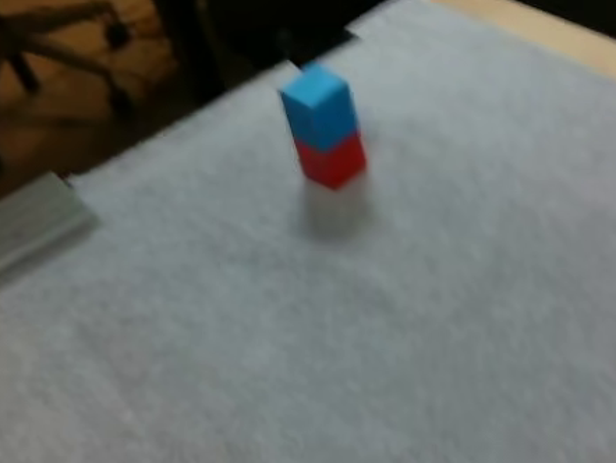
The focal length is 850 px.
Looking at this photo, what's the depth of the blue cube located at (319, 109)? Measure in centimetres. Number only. 61.9
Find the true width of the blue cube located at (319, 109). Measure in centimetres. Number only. 5.0
